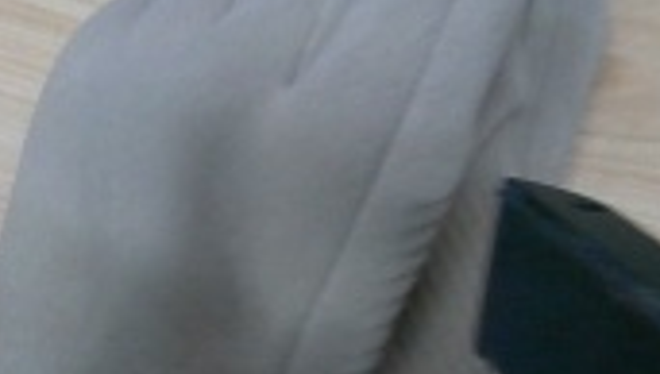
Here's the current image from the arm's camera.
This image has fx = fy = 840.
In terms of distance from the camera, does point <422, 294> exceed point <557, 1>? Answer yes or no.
no
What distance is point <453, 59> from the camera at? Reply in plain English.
The camera sees point <453, 59> at a depth of 14.9 centimeters.
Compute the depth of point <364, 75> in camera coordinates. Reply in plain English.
From where the picture was taken, point <364, 75> is about 14.7 centimeters away.
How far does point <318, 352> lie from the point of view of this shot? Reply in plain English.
The distance between the lens and point <318, 352> is 13.0 centimeters.
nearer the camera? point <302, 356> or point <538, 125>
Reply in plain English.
Of point <302, 356> and point <538, 125>, nearest the camera position is point <302, 356>.
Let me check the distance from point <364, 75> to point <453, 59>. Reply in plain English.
Going straight from point <364, 75> to point <453, 59> covers 1.5 centimeters.
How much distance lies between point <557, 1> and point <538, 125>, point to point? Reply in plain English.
The estimated distance from point <538, 125> to point <557, 1> is 3.0 centimeters.
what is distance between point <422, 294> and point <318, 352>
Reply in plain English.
A string stretched from point <422, 294> to point <318, 352> would measure 2.0 centimeters.
